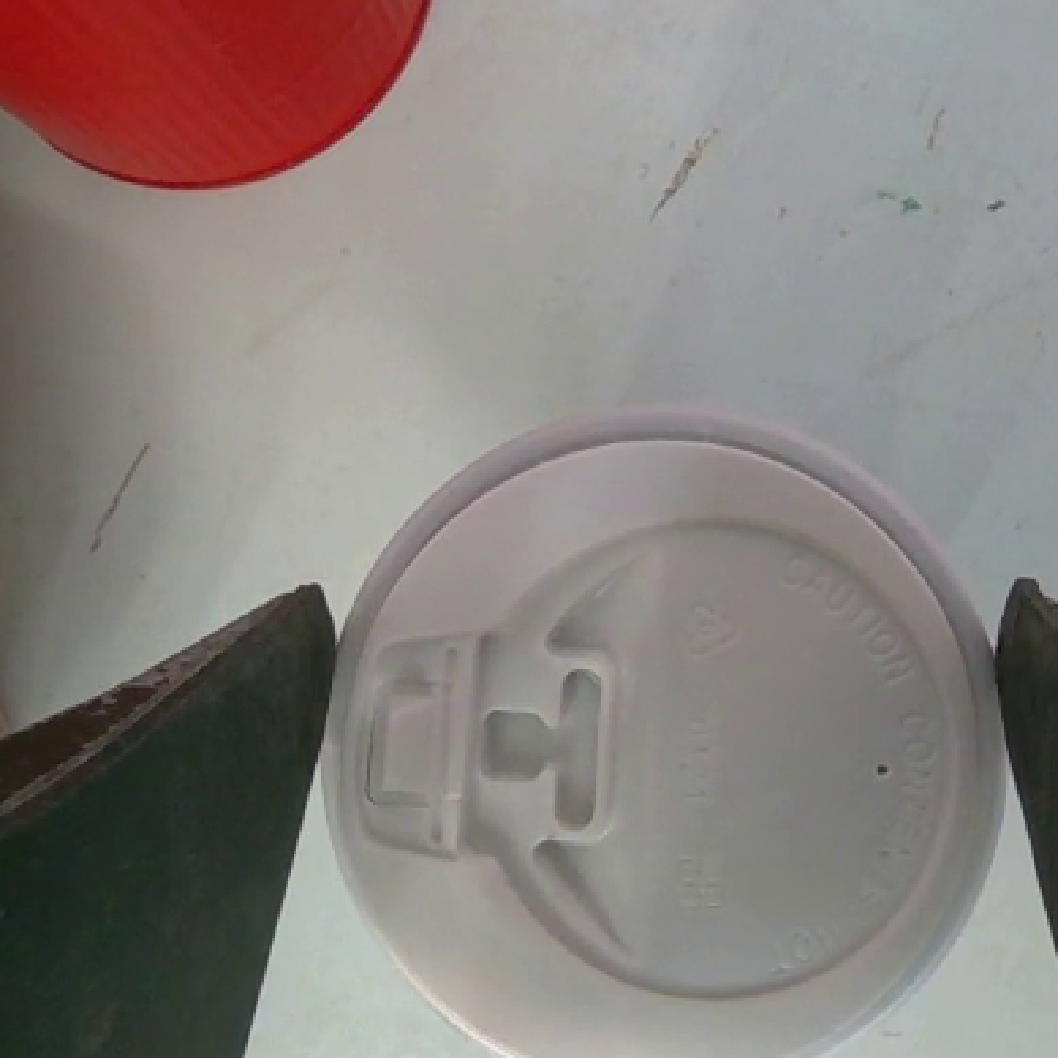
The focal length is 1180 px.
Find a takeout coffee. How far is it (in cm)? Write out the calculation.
Pixel: (667, 746)
Opposite edges: (457, 477), (866, 1023)
Size in pixels = sqrt((866 - 457)**2 + (1023 - 477)**2) = 682 px
True size ~ 8.3 cm
Distance from the camera = focal length * true size / size in pixels = 1180 * 8.3 / 682 = 14.4 cm
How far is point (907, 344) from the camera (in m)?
0.251
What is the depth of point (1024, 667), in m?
0.138
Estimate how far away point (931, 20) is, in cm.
25.8
